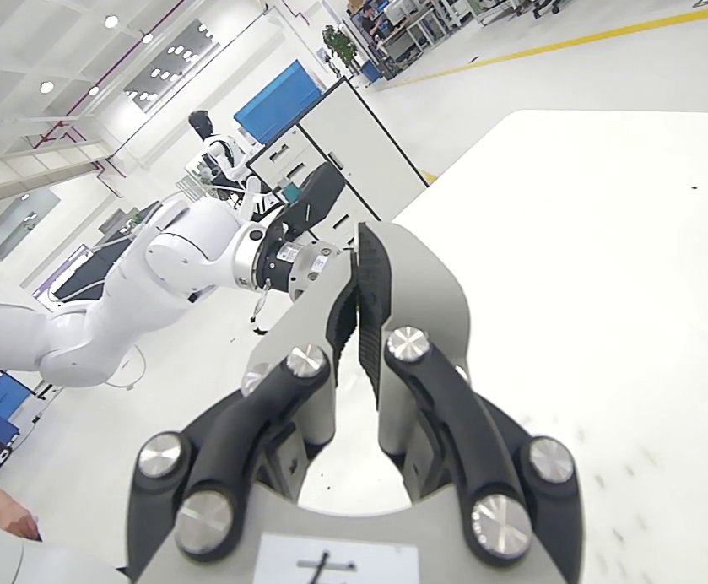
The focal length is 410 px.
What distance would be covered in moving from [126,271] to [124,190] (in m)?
6.31

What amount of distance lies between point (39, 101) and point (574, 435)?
7.09 meters

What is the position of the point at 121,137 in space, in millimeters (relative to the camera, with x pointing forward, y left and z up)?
(5730, 3498, 2358)

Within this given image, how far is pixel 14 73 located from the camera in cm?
421.8

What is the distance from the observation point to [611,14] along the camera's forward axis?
2539 millimetres

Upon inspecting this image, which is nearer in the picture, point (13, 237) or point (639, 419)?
point (639, 419)

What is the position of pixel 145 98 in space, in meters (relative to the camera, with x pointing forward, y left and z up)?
(5.623, 3.108, 2.923)

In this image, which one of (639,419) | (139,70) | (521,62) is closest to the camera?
(639,419)

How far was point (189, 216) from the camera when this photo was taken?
0.46 metres

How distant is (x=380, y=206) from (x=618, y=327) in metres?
1.77

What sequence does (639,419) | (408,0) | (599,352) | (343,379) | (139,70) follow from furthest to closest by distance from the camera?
(139,70) > (408,0) > (343,379) > (599,352) > (639,419)

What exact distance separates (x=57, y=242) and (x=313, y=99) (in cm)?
537.3

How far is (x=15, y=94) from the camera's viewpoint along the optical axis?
4.51 m

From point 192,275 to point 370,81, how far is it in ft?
19.90

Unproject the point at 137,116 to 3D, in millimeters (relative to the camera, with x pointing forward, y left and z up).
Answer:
(5684, 3252, 2657)

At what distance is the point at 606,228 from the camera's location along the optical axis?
1.166ft

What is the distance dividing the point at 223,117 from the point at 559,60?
4.71 m

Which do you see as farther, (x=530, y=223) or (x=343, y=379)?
(x=343, y=379)

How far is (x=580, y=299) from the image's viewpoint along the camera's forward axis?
33.0 cm

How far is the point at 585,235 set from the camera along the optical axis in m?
0.37

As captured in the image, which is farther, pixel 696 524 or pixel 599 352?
pixel 599 352

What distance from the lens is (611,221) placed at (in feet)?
1.17

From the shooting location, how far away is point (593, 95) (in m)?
2.01
